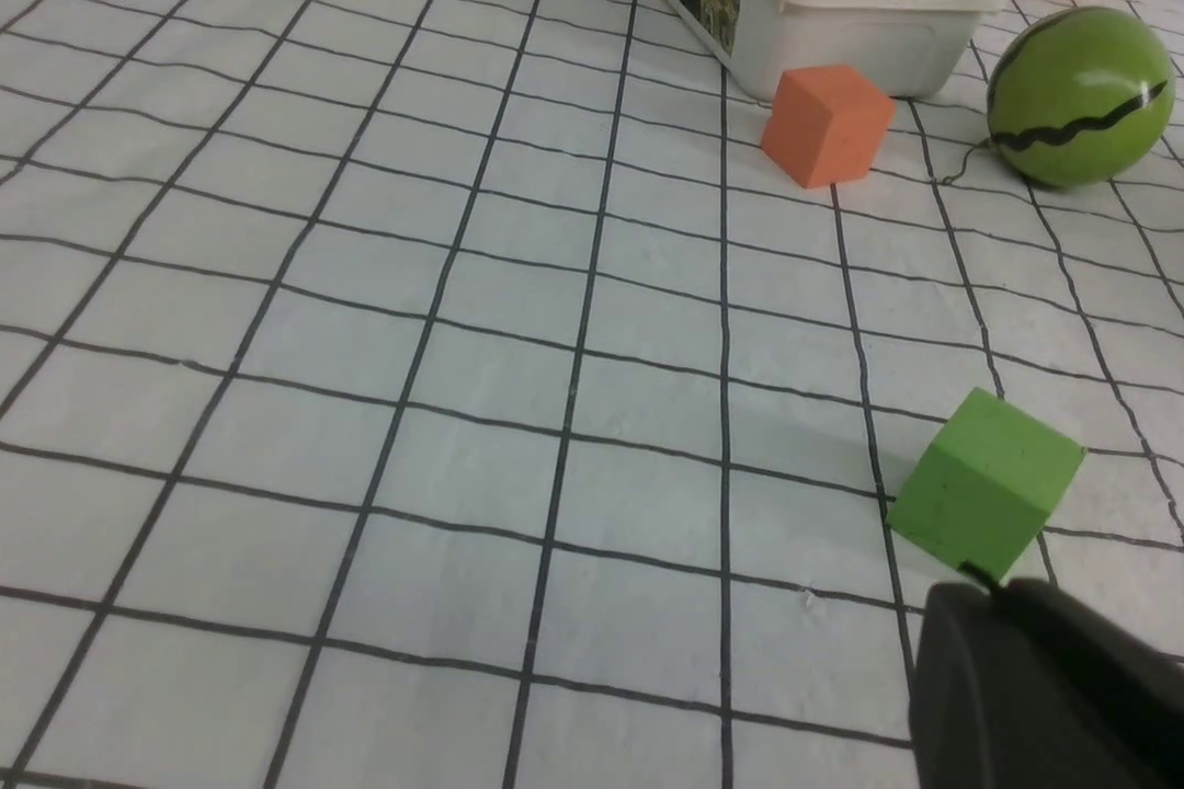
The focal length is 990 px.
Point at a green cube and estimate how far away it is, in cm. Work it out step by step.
Position in the image: (994, 472)
Opposite edges: (940, 559), (1030, 415)
Apparent size = sqrt((1030 - 940)**2 + (559 - 415)**2) = 170 px
Physical size ~ 4.8 cm
Depth = focal length * physical size / apparent size = 990 * 4.8 / 170 = 28.0 cm
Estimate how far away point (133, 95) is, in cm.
37.3
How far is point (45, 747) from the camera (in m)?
0.204
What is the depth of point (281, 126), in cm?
37.7
